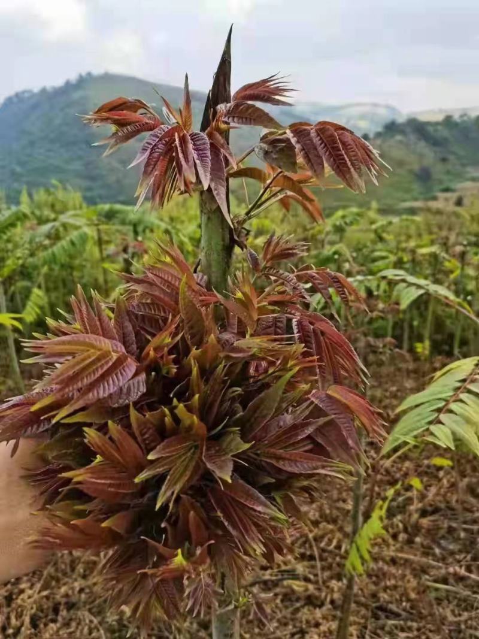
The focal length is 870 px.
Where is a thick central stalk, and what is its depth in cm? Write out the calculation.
Pixel: (208, 201)
Endpoints: (215, 289), (230, 30)
Span in pixels = sqrt((230 - 215)**2 + (289 - 30)**2) = 259 px
Actual span ~ 23.0 cm
Depth = focal length * actual span / span in pixels = 870 * 23.0 / 259 = 77.3 cm
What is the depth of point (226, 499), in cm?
67.8
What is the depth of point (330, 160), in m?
0.673
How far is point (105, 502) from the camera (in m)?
0.676
